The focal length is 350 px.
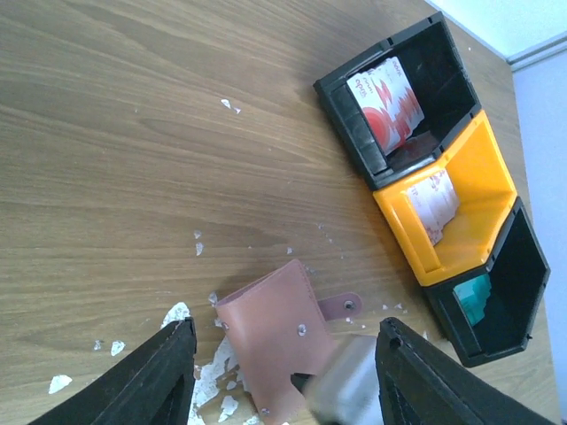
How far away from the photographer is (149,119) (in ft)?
0.828

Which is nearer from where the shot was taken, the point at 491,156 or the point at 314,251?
the point at 314,251

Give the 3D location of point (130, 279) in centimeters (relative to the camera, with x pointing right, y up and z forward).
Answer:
(-10.1, -4.2, 23.0)

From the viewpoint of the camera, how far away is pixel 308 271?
318mm

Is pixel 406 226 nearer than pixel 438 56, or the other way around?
pixel 406 226

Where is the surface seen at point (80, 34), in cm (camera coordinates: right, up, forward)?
(-13.7, 12.3, 23.3)

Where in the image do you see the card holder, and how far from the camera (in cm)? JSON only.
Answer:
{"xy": [266, 333], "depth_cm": 25.9}

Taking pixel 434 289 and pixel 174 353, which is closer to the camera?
pixel 174 353

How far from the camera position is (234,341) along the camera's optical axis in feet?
0.823

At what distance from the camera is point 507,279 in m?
0.469

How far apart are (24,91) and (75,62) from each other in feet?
0.125

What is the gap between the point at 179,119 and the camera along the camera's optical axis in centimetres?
26.6

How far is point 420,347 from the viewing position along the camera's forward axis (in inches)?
2.88

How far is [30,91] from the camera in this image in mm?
212

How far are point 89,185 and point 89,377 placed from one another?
119 mm

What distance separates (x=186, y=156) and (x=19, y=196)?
108 mm

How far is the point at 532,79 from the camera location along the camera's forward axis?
71.5cm

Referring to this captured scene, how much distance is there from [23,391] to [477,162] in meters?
0.483
